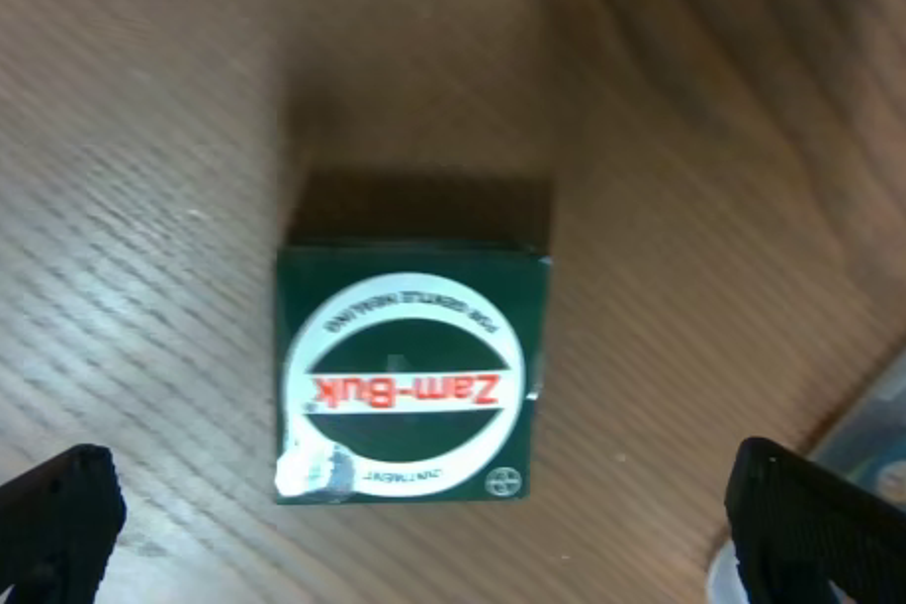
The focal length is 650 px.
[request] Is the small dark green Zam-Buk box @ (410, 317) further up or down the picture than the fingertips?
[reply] up
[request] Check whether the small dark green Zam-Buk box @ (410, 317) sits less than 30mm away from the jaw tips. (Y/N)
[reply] N
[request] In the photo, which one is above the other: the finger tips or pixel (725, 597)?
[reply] the finger tips
